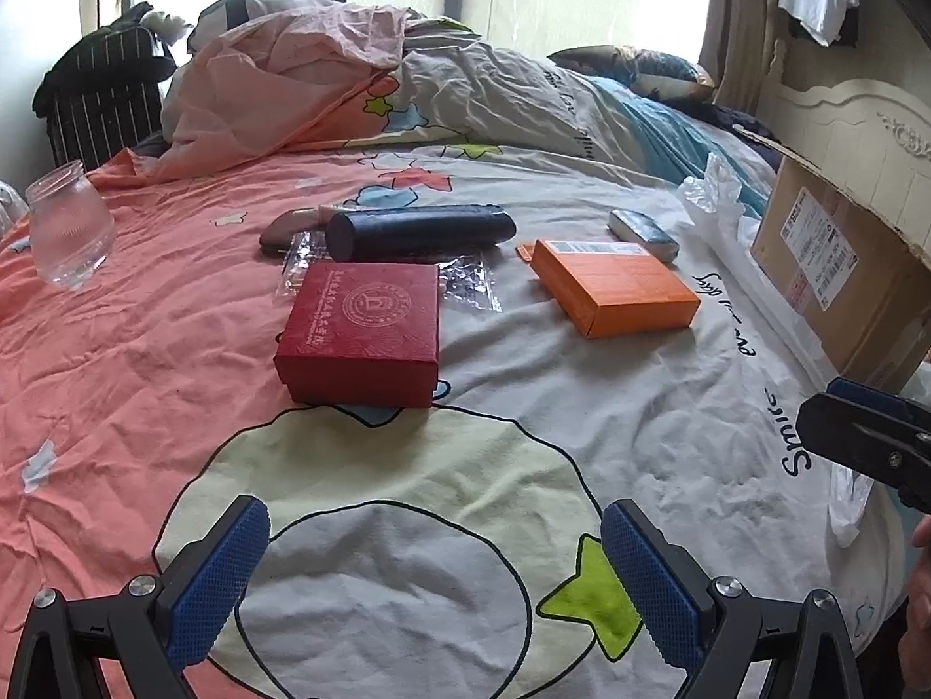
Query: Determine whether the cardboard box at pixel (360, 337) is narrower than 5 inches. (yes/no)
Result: Yes.
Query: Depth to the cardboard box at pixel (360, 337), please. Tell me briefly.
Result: It's 6.6 inches away.
